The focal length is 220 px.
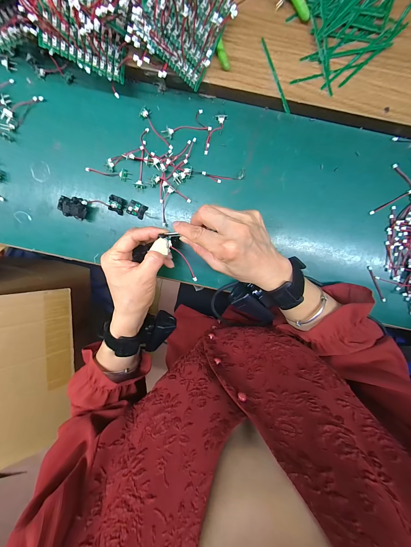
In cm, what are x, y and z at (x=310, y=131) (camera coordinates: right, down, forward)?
(14.0, -19.0, 29.0)

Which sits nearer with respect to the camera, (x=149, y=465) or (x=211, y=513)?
(x=211, y=513)

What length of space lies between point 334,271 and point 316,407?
19.8 cm

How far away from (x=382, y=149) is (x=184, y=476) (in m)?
0.428

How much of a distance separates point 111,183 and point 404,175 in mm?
403

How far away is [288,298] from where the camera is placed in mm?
263

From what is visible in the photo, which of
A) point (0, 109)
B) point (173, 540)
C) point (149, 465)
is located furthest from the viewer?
point (0, 109)

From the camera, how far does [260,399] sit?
0.229 metres

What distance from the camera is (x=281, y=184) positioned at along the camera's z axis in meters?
0.306

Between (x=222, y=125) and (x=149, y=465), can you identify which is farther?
(x=222, y=125)

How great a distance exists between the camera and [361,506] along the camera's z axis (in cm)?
14.5

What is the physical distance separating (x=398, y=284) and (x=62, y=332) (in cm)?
61.9

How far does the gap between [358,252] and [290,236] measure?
10.0 cm

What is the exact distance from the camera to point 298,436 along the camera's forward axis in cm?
18.9

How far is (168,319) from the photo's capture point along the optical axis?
333 mm

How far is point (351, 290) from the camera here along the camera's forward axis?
0.309 metres

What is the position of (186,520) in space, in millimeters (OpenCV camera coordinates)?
(-13, 169, 149)

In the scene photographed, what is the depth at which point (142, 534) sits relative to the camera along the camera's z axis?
0.156m

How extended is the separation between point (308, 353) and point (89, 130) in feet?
1.367

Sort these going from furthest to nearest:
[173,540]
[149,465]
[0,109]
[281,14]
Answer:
[0,109]
[281,14]
[149,465]
[173,540]

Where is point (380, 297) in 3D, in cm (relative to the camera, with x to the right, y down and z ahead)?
(26.0, 3.6, 32.3)

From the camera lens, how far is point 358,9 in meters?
0.235

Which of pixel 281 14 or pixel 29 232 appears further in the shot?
pixel 29 232
